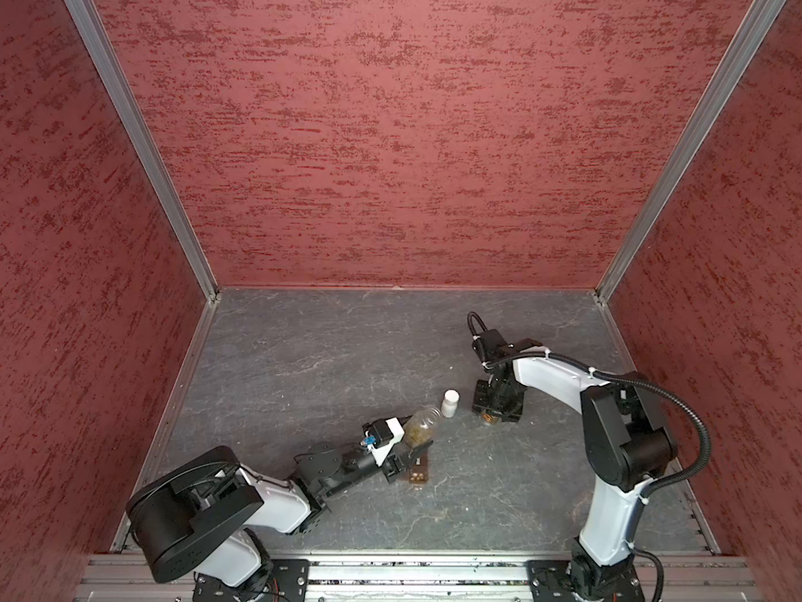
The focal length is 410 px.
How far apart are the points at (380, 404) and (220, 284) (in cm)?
66.1
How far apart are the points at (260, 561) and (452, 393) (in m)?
0.50
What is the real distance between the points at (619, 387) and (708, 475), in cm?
52.9
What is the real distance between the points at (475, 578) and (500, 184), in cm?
85.0
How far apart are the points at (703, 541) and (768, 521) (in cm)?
13.7
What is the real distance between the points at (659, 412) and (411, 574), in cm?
52.9
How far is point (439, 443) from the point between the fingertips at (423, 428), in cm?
20.0
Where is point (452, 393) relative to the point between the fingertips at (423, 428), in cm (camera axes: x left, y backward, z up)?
-8.1, -18.1, 3.5
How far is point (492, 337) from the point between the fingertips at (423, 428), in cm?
23.1
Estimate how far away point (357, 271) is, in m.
1.23
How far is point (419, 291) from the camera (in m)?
1.24
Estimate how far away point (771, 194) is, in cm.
72.6
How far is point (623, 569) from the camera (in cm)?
65.8
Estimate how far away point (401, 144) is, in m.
0.91
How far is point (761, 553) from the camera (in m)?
0.74
